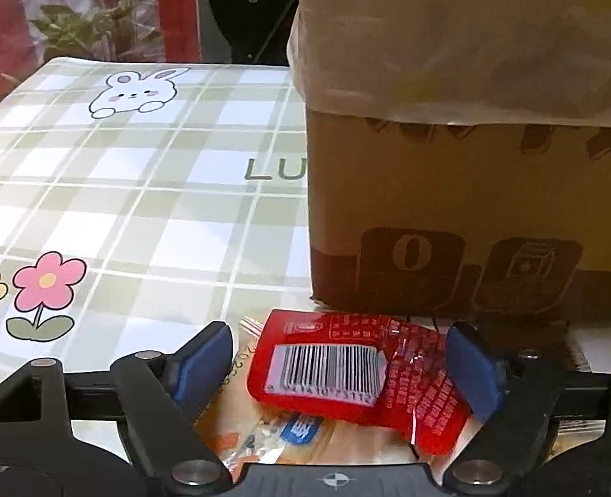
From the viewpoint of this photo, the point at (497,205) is 140 millimeters away.
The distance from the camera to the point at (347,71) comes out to 115 millimeters.
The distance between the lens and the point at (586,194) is 131 millimeters.
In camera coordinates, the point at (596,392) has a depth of 85 millimeters.
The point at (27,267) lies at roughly 220 millimeters from the camera.
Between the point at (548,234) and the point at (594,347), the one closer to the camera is the point at (548,234).
